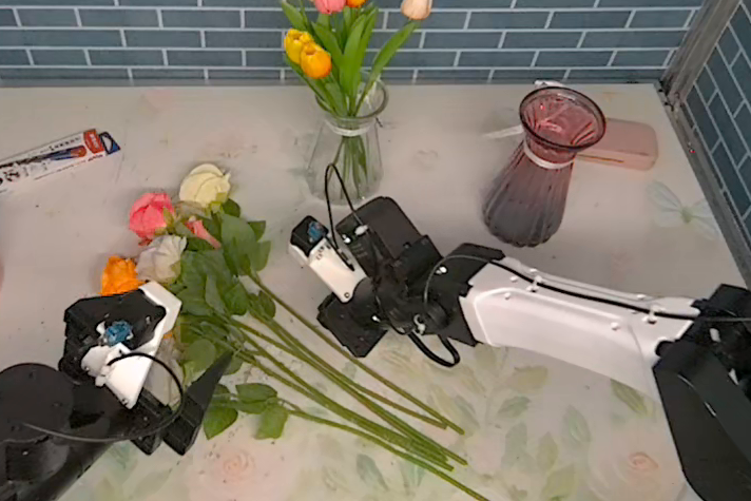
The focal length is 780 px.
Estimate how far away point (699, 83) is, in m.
1.238
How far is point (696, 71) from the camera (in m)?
1.230
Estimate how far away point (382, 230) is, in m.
0.715
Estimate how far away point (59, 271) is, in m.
1.017
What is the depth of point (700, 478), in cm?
49.8
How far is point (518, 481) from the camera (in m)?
0.852
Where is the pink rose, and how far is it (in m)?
(147, 215), 1.001 m
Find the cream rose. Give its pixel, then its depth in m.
(203, 181), 1.060 m
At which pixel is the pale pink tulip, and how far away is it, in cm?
(417, 5), 93.5 cm
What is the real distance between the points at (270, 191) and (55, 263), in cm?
31.3
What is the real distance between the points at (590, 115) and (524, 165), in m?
0.095
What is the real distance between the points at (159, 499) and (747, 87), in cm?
96.1
